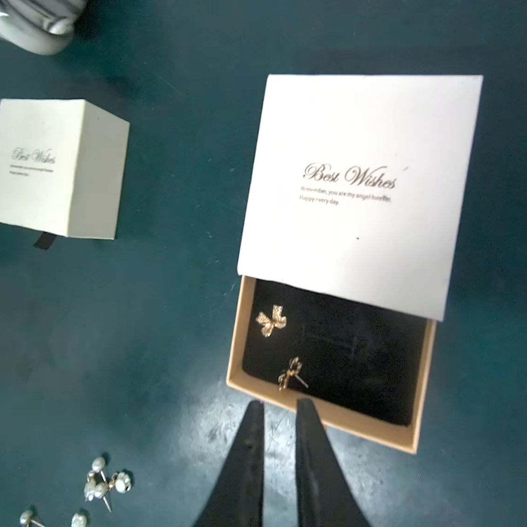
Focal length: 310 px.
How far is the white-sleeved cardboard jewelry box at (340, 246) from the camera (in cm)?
13.5
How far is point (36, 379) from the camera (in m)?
0.251
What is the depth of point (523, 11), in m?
0.153
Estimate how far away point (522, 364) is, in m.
0.147
